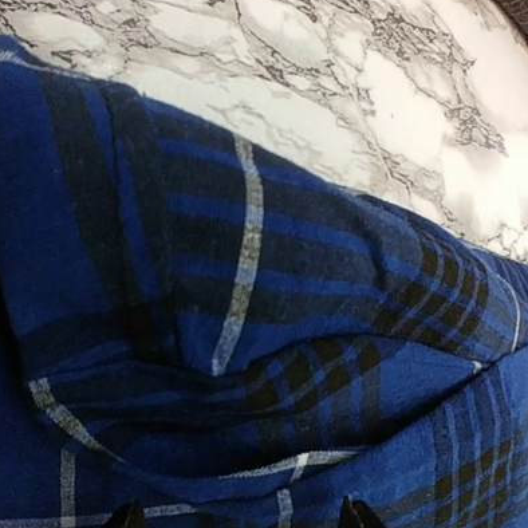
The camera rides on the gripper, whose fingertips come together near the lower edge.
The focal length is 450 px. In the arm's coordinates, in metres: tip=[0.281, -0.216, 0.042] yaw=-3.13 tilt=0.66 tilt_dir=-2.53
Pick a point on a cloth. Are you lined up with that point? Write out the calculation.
Cloth: at (152, 315)
Going straight down, the gripper lands at: (220, 505)
Error right in the picture ≈ -0.020 m
Error up in the picture ≈ 0.051 m
Picture right, in the arm's axes = (cos(yaw), sin(yaw)) = (cos(-3.13), sin(-3.13)) = (-1.000, -0.012)
Picture up, in the arm's axes = (-sin(yaw), cos(yaw)) = (0.012, -1.000)
Move = error right × picture right + error up × picture up = -0.020 × (-1.000, -0.012) + 0.051 × (0.012, -1.000) = (0.021, -0.051) m
New position = tip + move = (0.281, -0.216) + (0.021, -0.051) = (0.302, -0.267) m
Distance to move = √(0.021² + (-0.051)²) = 0.055 m
Lined up (within 0.02 m)? 0.055 ≥ 0.02, so no
